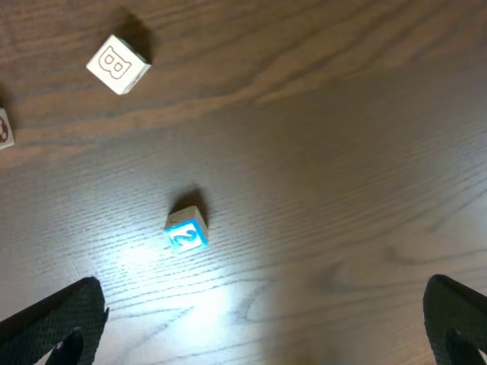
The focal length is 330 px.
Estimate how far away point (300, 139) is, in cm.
30.2
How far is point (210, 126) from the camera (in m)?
0.287
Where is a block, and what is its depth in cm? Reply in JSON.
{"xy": [118, 66], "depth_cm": 23.5}
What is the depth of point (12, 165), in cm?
27.2
